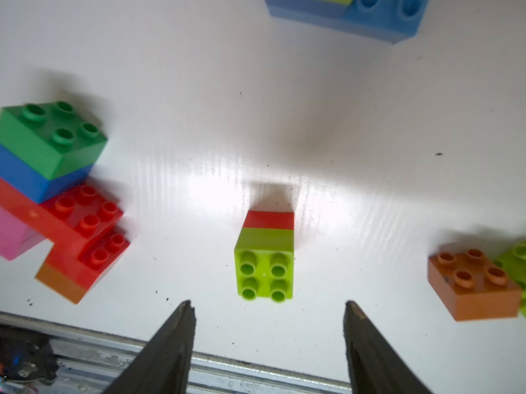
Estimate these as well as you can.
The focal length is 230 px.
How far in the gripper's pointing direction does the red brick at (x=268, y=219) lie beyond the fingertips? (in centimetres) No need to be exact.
6cm from the fingertips.

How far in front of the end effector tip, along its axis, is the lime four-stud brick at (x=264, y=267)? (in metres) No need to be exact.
0.03m more.

